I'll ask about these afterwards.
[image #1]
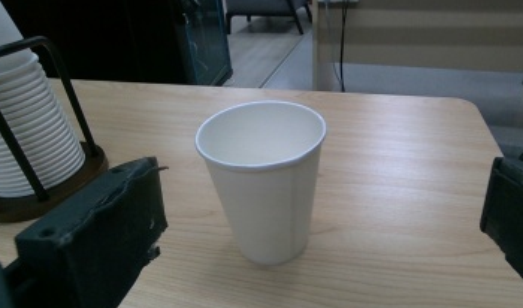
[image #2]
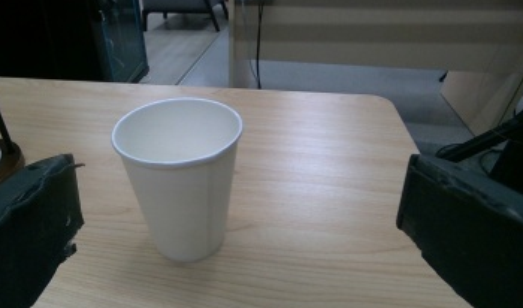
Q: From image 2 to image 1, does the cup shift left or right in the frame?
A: right
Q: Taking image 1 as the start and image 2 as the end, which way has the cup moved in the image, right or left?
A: left
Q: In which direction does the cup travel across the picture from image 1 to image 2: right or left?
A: left
